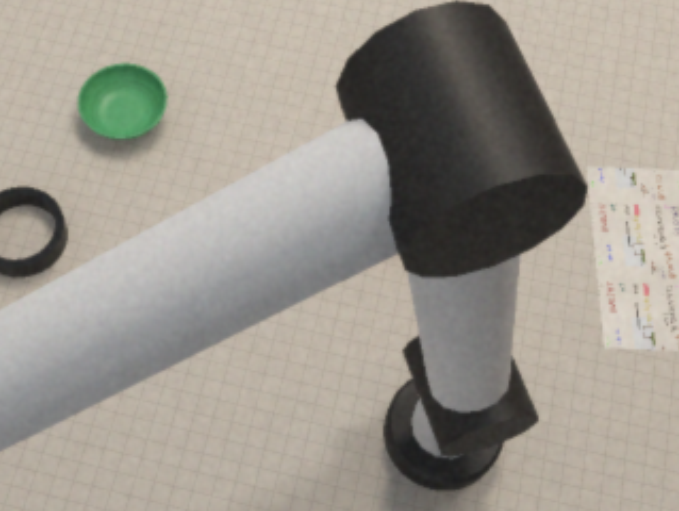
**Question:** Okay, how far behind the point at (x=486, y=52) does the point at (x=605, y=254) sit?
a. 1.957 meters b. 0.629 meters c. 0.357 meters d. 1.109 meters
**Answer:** b

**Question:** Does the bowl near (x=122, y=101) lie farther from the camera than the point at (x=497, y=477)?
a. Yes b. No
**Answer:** a

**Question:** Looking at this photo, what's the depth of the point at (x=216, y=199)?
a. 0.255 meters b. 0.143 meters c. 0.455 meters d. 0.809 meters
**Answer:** c

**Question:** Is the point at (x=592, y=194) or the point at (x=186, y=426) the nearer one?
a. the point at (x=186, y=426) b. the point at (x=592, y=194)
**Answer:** a

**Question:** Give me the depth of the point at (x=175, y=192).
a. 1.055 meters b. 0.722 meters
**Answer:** a

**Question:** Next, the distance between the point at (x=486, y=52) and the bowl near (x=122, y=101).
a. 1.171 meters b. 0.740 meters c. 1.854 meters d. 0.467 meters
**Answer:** b

